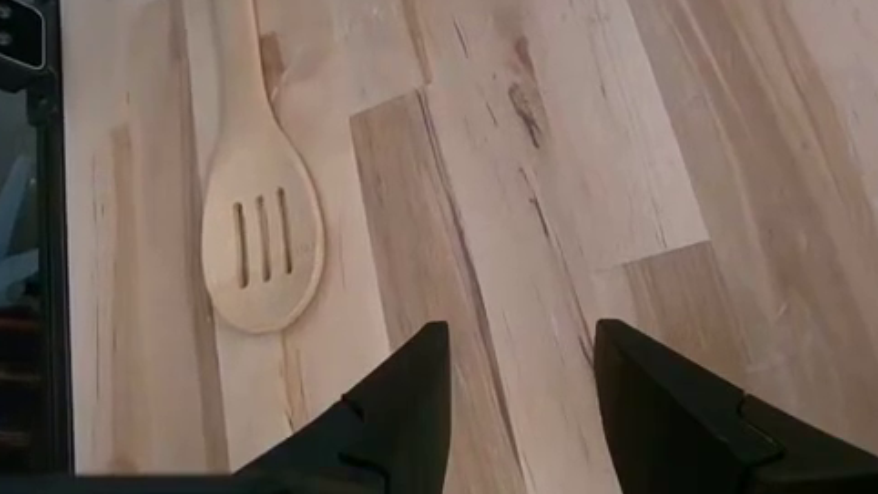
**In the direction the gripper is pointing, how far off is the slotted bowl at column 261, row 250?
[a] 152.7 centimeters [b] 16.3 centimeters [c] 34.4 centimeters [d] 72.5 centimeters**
[b]

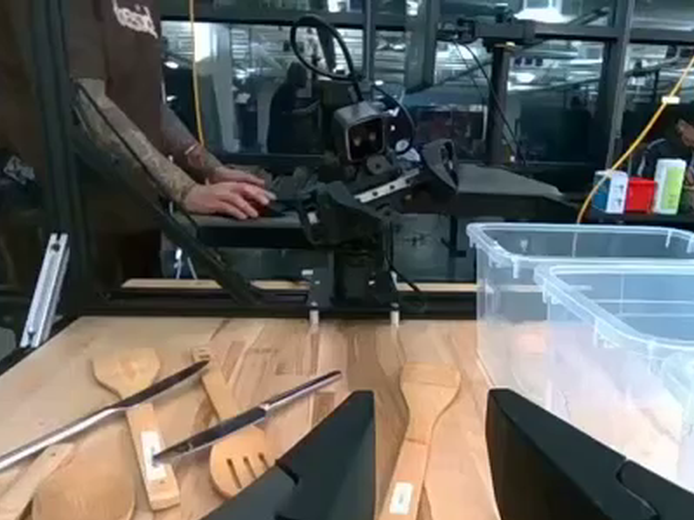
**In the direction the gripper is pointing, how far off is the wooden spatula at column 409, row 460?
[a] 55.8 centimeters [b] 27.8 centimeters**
[b]

